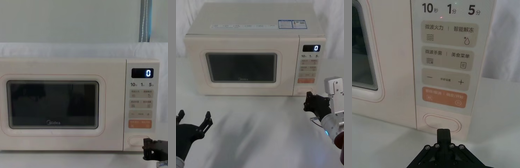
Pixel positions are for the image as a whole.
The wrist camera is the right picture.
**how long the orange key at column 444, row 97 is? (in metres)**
It's 0.06 m long.

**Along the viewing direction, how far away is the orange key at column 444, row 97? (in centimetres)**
18 cm or so.

